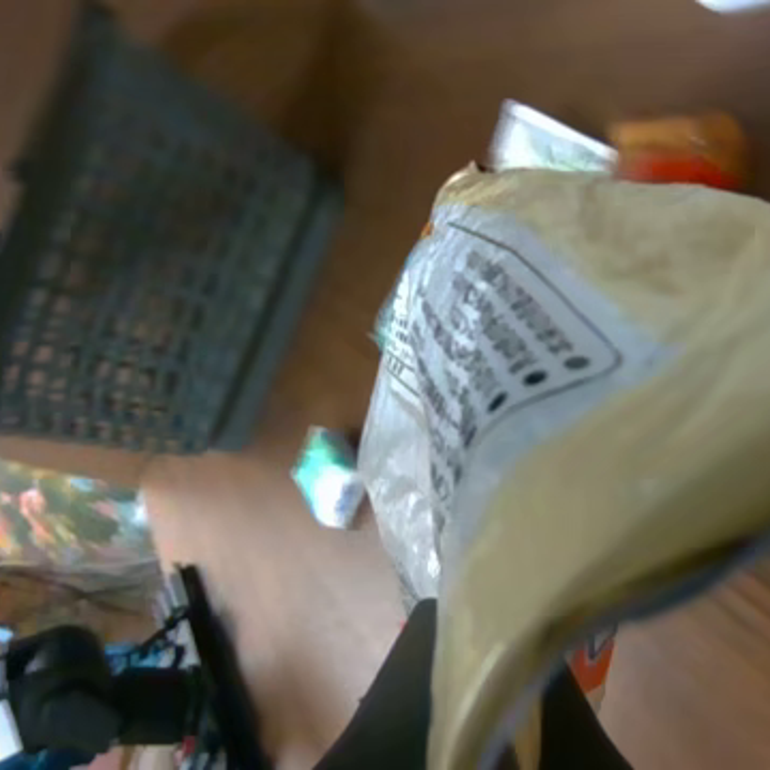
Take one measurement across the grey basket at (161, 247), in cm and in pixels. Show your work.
Real size ≈ 35.4 cm
Edge pixels: (74, 442), (215, 100)
Size in the image = √((215 − 74)² + (442 − 100)²) = 370 px
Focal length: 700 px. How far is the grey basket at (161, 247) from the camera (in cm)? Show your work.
Distance = focal length × real size / size in the image = 700 × 35.4 / 370 = 67.0 cm
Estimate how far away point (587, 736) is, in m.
0.060
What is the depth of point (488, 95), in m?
0.581
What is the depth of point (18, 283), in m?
0.593
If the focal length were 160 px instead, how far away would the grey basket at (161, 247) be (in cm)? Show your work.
Distance = focal length × real size / size in the image = 160 × 35.4 / 370 = 15.3 cm
